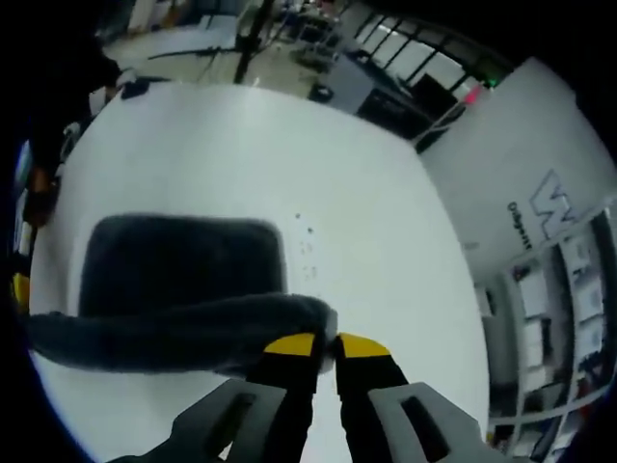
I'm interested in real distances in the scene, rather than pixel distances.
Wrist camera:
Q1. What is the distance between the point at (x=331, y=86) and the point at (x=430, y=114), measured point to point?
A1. About 1.288 meters.

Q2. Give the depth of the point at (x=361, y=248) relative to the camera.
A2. About 0.386 meters.

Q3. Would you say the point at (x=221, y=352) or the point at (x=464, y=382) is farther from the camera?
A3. The point at (x=464, y=382).

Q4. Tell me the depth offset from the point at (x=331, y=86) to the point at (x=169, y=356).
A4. About -1.945 meters.

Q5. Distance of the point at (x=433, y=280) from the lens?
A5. About 0.454 meters.

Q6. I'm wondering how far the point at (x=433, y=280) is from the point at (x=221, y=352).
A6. About 0.487 meters.

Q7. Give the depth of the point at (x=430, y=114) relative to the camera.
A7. About 1.874 meters.

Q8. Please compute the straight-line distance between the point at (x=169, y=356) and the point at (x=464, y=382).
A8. About 0.659 meters.

